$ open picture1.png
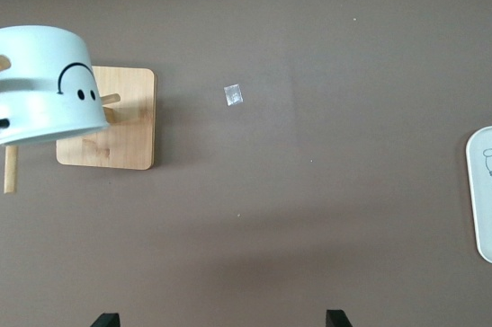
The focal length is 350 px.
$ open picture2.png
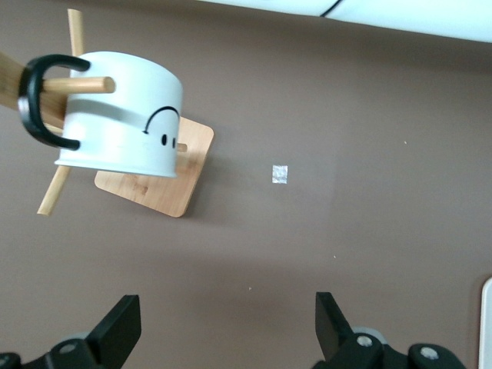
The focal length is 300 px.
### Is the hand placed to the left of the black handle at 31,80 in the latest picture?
nope

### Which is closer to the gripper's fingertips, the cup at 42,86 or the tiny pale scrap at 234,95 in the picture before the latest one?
cup

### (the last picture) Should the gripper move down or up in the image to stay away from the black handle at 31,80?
down

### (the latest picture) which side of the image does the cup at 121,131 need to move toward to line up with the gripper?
right

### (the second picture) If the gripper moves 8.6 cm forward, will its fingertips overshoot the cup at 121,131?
yep

